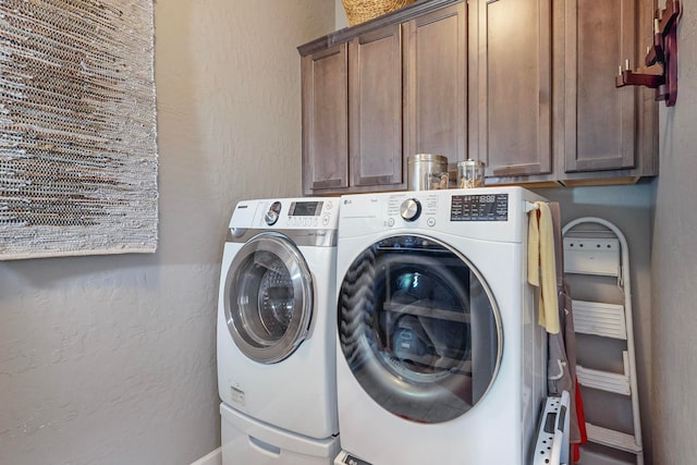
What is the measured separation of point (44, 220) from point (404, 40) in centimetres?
174

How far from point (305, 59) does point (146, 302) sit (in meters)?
1.67

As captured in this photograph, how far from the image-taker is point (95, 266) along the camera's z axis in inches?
53.2

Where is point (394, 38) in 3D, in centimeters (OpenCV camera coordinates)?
(24, -101, 185)

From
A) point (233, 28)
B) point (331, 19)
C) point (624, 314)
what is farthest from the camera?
point (331, 19)

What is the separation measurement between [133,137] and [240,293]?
30.2 inches

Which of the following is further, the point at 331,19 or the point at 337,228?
the point at 331,19

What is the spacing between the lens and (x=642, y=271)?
158 cm

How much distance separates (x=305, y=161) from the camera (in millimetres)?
2254

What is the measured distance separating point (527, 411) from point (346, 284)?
0.68 metres

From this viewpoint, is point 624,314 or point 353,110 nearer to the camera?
point 624,314

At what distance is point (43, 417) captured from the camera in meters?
1.23

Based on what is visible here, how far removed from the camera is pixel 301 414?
4.45 feet

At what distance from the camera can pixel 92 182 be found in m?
1.30

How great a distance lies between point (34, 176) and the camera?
1.16 meters

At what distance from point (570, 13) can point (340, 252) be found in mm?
1294

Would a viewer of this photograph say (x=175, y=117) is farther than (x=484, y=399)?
Yes

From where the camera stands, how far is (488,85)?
5.19 ft

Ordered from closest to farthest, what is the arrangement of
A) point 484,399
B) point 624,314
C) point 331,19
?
point 484,399 < point 624,314 < point 331,19

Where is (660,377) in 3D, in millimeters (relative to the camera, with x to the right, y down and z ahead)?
(1117, 519, 1272)

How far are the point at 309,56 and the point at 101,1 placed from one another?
1.15m

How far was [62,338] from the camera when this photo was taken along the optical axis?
1274mm

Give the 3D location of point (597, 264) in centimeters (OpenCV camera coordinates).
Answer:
(114, 14, 162)
